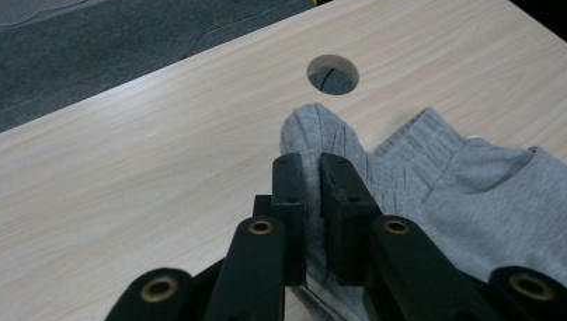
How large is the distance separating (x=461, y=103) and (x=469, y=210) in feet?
0.393

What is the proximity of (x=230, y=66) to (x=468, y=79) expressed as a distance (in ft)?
0.770

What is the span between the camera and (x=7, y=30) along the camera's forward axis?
116.3 cm

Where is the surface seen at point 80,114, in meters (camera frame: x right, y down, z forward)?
(-0.171, -0.039, 0.256)

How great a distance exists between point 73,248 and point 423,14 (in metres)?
0.399

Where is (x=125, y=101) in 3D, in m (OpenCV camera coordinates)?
(-0.137, -0.051, 0.264)

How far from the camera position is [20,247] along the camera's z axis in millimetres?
208

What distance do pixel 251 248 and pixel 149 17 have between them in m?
1.423

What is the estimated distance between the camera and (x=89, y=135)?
0.248 m

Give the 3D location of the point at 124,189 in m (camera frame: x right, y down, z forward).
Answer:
(-0.120, 0.022, 0.230)

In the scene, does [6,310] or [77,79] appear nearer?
[6,310]

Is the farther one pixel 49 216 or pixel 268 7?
pixel 268 7

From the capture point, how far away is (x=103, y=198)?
22.6 cm

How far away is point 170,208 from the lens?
22.6cm

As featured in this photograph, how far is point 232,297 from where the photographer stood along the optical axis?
0.173 feet

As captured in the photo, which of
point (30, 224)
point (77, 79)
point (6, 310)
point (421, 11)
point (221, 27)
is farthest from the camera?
point (221, 27)

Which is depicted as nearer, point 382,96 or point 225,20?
point 382,96

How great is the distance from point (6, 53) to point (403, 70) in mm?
1433

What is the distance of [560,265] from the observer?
0.678 ft

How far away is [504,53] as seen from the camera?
0.319m

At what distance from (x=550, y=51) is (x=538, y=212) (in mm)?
215

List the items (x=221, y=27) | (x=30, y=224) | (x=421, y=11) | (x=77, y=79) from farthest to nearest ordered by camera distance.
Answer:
1. (x=221, y=27)
2. (x=77, y=79)
3. (x=421, y=11)
4. (x=30, y=224)

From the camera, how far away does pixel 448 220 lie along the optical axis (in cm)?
21.4
